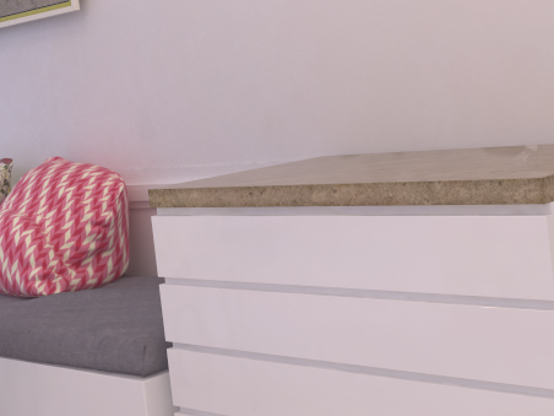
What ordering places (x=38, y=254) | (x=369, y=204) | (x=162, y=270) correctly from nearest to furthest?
(x=369, y=204)
(x=162, y=270)
(x=38, y=254)

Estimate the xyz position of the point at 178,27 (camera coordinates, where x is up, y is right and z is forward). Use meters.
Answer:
(0.58, -0.32, 3.45)

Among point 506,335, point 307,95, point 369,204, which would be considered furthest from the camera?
point 307,95

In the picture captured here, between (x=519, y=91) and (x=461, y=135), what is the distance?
203 mm

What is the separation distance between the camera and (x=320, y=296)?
228cm

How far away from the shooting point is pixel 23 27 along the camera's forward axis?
4.02 metres

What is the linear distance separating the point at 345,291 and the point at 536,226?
480 millimetres

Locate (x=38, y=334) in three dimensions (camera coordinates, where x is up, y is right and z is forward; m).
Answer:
(-0.34, -0.64, 2.91)

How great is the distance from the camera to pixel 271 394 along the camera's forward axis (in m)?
2.42

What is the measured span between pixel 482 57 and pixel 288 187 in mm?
734

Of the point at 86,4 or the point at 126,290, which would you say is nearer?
the point at 126,290

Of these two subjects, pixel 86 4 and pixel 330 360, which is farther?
pixel 86 4

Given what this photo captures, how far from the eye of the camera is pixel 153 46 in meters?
3.54

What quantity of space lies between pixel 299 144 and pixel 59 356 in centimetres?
91

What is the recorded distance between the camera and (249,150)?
332 centimetres

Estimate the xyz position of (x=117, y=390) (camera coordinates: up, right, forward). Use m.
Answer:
(-0.45, -0.40, 2.72)

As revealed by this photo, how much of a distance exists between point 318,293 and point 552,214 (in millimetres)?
571

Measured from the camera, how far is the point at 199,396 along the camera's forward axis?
8.48 ft

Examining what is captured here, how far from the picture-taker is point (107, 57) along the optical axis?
12.2 feet

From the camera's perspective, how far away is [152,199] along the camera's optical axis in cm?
259

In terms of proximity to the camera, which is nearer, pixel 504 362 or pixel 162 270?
pixel 504 362

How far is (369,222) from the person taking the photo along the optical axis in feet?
7.08

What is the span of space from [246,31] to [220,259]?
1.02m
